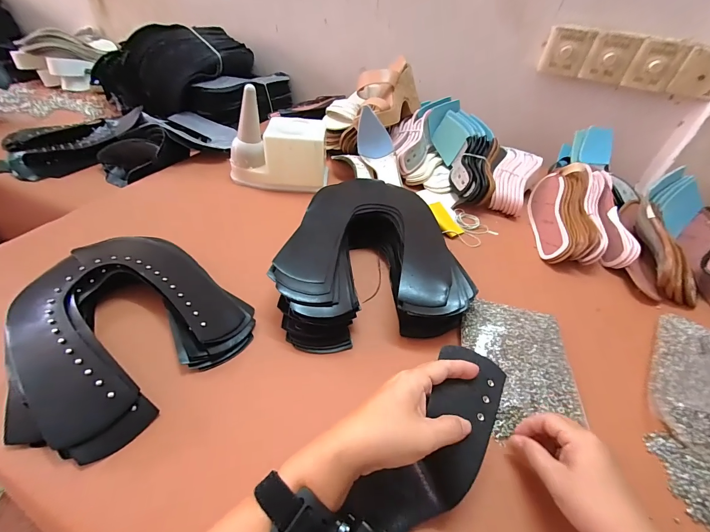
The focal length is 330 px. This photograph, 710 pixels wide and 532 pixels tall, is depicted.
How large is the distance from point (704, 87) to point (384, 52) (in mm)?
677

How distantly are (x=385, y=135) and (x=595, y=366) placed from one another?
52.6 cm

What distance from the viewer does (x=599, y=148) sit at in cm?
70.7

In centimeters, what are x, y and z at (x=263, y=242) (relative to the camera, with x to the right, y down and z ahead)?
(-19.0, -4.9, 67.9)

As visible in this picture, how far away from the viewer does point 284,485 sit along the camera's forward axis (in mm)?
233

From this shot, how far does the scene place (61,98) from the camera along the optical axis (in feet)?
3.48

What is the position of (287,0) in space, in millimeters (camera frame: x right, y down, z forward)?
(-181, -716, 879)

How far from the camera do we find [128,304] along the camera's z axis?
44.0 centimetres

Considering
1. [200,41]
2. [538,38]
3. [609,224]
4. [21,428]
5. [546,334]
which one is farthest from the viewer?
[200,41]

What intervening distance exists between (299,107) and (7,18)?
140.5 centimetres

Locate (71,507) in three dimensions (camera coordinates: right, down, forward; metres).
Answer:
(-0.246, 0.209, 0.282)

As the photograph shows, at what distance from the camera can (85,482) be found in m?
0.29

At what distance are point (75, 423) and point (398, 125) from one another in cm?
74.9

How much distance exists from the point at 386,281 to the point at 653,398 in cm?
35.5

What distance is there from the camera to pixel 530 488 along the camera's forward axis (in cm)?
31.2

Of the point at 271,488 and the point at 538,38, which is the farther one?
the point at 538,38

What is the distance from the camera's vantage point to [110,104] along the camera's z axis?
3.359 ft

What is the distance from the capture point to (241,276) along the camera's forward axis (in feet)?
2.15

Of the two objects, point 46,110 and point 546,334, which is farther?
point 46,110

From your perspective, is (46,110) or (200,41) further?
(46,110)

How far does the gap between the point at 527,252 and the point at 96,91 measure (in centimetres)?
138.2

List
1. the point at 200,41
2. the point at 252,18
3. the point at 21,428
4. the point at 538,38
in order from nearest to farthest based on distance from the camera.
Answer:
1. the point at 21,428
2. the point at 538,38
3. the point at 200,41
4. the point at 252,18

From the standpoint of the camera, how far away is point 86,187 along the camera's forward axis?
2.399 ft
